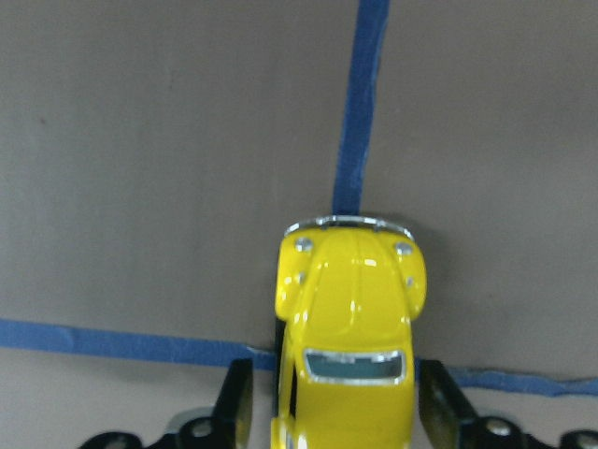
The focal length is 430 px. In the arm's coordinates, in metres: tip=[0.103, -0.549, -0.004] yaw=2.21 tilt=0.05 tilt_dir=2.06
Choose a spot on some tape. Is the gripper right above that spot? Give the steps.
Tape: pixel (360, 103)
Where the gripper would land: (335, 381)
Error right in the picture ≈ 0.010 m
Error up in the picture ≈ 0.100 m
Picture right, in the arm's axes = (cos(yaw), sin(yaw)) = (cos(2.21), sin(2.21)) = (-0.597, 0.803)
Picture up, in the arm's axes = (-sin(yaw), cos(yaw)) = (-0.803, -0.597)
Move = error right · picture right + error up · picture up = 0.010 · (-0.597, 0.803) + 0.100 · (-0.803, -0.597) = (-0.086, -0.052) m
Target = tip + move = (0.103, -0.549) + (-0.086, -0.052) = (0.017, -0.601) m
Distance to move = √((-0.086)² + (-0.052)²) = 0.100 m
Lined up (within 0.02 m)? 0.100 ≥ 0.02, so no
